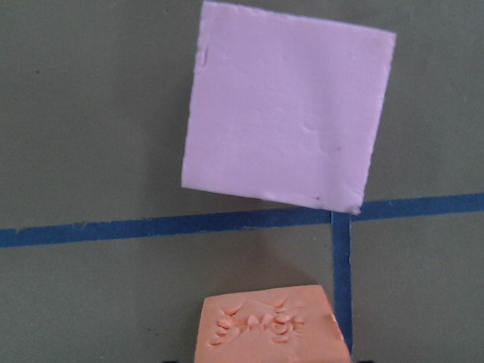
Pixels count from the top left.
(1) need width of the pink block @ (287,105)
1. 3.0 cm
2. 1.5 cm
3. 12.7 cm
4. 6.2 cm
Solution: 4. 6.2 cm
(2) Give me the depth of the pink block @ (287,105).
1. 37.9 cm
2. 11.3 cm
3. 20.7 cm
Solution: 2. 11.3 cm
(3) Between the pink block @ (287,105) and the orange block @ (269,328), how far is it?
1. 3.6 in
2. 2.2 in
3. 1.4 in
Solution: 1. 3.6 in
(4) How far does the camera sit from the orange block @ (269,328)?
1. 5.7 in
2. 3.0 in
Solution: 1. 5.7 in
